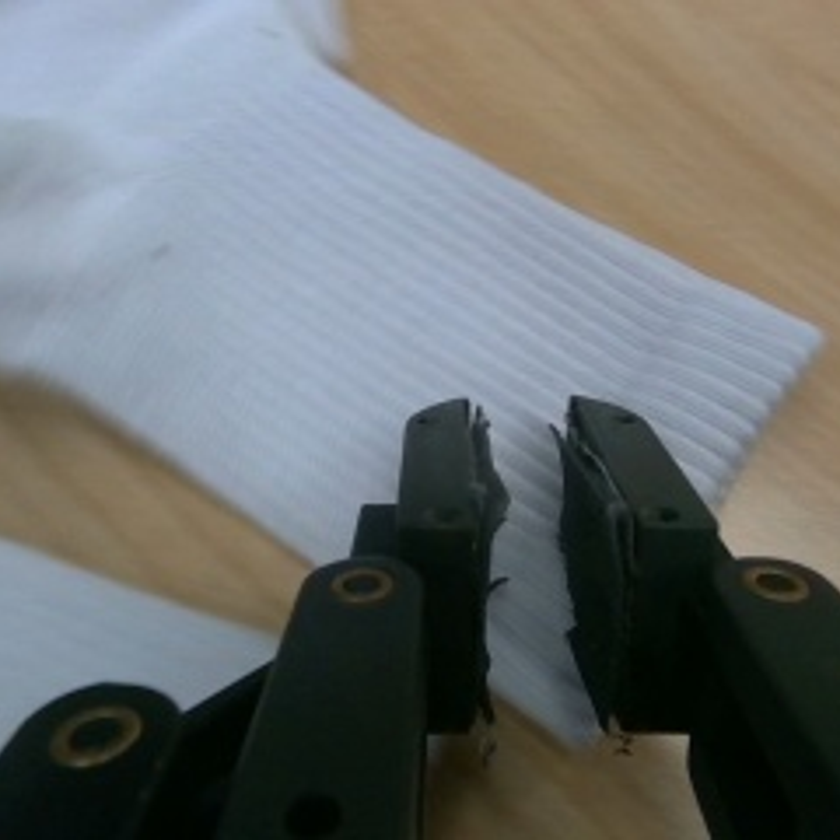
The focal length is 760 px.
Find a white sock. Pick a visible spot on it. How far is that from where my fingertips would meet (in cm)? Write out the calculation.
Where the fingertips would meet: pixel (513, 463), depth ~ 11.2 cm
White sock: pixel (183, 236), depth ~ 12.3 cm
Forward = object depth - fingertip depth = 12.3 - 11.2 = 1.1 cm
Right of the fingertips ~ -5.2 cm
Down from the fingertips ~ -3.6 cm
Distance = sqrt(forward**2 + right**2 + down**2) = sqrt(1.1**2 + (-5.2)**2 + (-3.6)**2) = 6.4 cm
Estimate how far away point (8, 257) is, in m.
0.125
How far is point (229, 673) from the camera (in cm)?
9.3
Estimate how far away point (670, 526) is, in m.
0.073
